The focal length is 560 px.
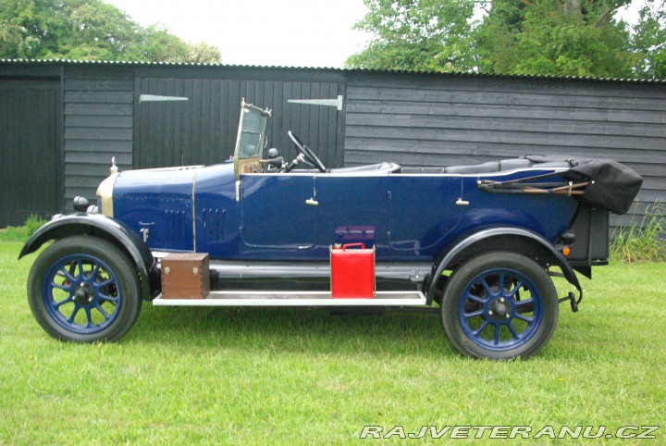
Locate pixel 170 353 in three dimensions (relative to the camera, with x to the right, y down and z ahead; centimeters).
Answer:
(-111, 89, 384)

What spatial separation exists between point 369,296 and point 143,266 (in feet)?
5.19

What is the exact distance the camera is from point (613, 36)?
15.8 meters

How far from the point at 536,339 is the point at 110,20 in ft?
111

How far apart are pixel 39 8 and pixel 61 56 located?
148 inches

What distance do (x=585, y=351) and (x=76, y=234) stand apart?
12.6 ft

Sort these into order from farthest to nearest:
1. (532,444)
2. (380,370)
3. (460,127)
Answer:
1. (460,127)
2. (380,370)
3. (532,444)

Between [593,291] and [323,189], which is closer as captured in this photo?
[323,189]

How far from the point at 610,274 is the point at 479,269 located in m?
4.36

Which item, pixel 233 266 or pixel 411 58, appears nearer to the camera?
pixel 233 266

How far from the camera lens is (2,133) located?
987 centimetres

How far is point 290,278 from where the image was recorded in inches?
160

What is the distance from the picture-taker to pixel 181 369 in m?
3.56

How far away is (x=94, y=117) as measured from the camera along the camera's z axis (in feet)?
30.1

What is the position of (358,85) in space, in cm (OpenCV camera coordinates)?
(40, -216, 884)

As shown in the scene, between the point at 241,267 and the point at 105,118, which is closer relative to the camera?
the point at 241,267

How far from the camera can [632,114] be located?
880 cm

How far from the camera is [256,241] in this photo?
4.18 m

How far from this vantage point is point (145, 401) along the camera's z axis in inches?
122

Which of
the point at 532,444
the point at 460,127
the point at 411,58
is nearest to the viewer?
the point at 532,444

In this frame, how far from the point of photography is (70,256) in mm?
3994

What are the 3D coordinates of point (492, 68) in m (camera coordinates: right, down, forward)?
(5.61, -5.41, 19.77)

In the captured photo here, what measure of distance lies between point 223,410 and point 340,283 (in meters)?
1.22
